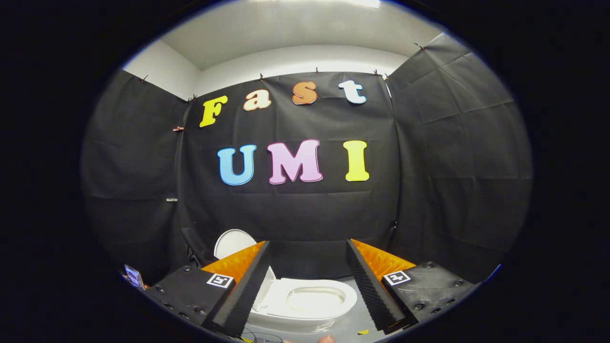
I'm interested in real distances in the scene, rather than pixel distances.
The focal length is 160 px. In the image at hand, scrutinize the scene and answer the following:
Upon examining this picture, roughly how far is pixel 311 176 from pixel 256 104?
2.569 ft

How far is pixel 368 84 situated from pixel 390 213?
114.4 cm

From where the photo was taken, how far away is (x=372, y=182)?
3.109ft

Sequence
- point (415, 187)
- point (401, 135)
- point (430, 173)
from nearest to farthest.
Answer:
point (430, 173) < point (415, 187) < point (401, 135)

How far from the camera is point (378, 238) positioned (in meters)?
0.929

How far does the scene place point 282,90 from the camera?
1.036 meters

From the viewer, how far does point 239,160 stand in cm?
101.0

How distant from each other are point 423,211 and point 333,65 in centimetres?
150.0

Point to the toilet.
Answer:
[305,304]

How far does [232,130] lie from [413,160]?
4.225 ft

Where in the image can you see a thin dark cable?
(257, 335)

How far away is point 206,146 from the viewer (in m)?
1.031

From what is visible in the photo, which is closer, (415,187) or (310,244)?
(415,187)

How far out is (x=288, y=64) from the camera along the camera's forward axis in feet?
3.556

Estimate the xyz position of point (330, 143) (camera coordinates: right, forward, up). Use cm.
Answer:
(13.7, 98.1, 25.8)

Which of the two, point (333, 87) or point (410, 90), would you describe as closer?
point (410, 90)

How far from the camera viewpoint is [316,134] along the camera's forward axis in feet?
3.252

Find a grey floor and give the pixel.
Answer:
(348, 330)

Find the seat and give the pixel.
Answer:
(333,297)

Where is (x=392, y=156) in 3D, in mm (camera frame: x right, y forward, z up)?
(560, 946, 162)

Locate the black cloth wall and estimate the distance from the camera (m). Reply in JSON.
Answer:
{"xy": [295, 215], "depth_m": 0.963}

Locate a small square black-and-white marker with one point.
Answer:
[219,280]

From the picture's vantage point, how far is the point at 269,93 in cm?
103.9
